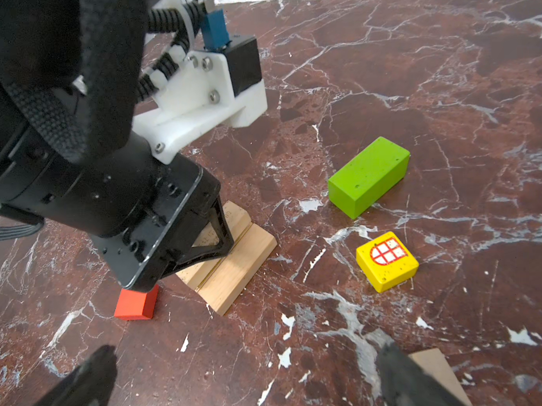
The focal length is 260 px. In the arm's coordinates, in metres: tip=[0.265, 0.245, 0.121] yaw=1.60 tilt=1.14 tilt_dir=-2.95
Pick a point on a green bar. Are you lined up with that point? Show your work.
Green bar: pixel (362, 182)
Spot straight below the gripper: (295, 387)
Gap right in the picture: about 0.076 m
Gap up in the picture: about 0.126 m
Picture right, in the arm's axes = (cos(yaw), sin(yaw)) = (cos(1.60), sin(1.60)) = (-0.029, 1.000)
Picture up, in the arm's axes = (-sin(yaw), cos(yaw)) = (-1.000, -0.029)
Move = gap right * picture right + gap up * picture up = 0.076 * (-0.029, 1.000) + 0.126 * (-1.000, -0.029) = (-0.128, 0.072) m
Goal = tip + move = (0.265, 0.245) + (-0.128, 0.072) = (0.137, 0.317) m
Length of the move = sqrt((-0.128)^2 + 0.072^2) = 0.147 m
Lined up (within 0.02 m)? 0.147 >= 0.02, so no
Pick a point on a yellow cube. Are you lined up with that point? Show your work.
Yellow cube: pixel (388, 263)
Spot straight below the gripper: (295, 387)
Gap right in the picture: about 0.077 m
Gap up in the picture: about 0.064 m
Picture right, in the arm's axes = (cos(yaw), sin(yaw)) = (cos(1.60), sin(1.60)) = (-0.029, 1.000)
Picture up, in the arm's axes = (-sin(yaw), cos(yaw)) = (-1.000, -0.029)
Move = gap right * picture right + gap up * picture up = 0.077 * (-0.029, 1.000) + 0.064 * (-1.000, -0.029) = (-0.066, 0.075) m
Goal = tip + move = (0.265, 0.245) + (-0.066, 0.075) = (0.199, 0.320) m
Length of the move = sqrt((-0.066)^2 + 0.075^2) = 0.100 m
Lined up (within 0.02 m)? 0.100 >= 0.02, so no
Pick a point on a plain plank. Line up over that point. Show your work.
Plain plank: pixel (226, 281)
Spot straight below the gripper: (295, 387)
Gap right in the picture: about -0.045 m
Gap up in the picture: about 0.070 m
Picture right, in the arm's axes = (cos(yaw), sin(yaw)) = (cos(1.60), sin(1.60)) = (-0.029, 1.000)
Picture up, in the arm's axes = (-sin(yaw), cos(yaw)) = (-1.000, -0.029)
Move = gap right * picture right + gap up * picture up = -0.045 * (-0.029, 1.000) + 0.070 * (-1.000, -0.029) = (-0.069, -0.047) m
Goal = tip + move = (0.265, 0.245) + (-0.069, -0.047) = (0.196, 0.198) m
Length of the move = sqrt((-0.069)^2 + (-0.047)^2) = 0.083 m
Lined up before the move (within 0.02 m)? 0.083 >= 0.02, so no
